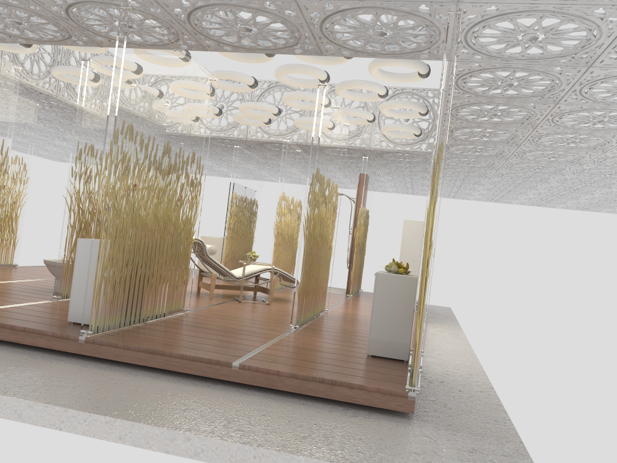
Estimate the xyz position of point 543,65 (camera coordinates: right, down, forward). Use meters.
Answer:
(2.17, -1.53, 4.93)

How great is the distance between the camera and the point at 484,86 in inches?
225

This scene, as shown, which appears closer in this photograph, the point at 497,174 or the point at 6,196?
the point at 6,196

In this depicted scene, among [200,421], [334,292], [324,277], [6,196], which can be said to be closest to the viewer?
[200,421]

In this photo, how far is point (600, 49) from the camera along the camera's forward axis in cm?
445

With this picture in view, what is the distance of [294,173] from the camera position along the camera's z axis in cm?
971

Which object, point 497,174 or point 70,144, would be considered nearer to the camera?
point 497,174

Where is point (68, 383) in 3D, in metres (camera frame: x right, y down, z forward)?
(-1.55, 0.98, 3.46)

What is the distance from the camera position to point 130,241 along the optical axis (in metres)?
4.54

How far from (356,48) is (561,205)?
1229 cm

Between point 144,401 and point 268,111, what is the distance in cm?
686

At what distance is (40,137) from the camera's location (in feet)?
45.3

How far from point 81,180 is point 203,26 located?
2.17m

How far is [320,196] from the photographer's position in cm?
593

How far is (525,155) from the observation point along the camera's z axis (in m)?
9.08

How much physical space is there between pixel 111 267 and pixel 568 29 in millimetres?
4076

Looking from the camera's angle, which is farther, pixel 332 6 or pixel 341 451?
pixel 332 6

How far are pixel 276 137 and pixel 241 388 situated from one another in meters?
7.35

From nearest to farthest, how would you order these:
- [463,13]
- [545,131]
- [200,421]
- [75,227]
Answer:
[200,421], [463,13], [75,227], [545,131]

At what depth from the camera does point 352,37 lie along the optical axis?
4815 mm

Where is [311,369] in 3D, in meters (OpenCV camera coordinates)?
(0.02, 1.01, 3.92)

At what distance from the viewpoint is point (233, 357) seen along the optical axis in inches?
157

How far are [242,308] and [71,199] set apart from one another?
2.35 meters
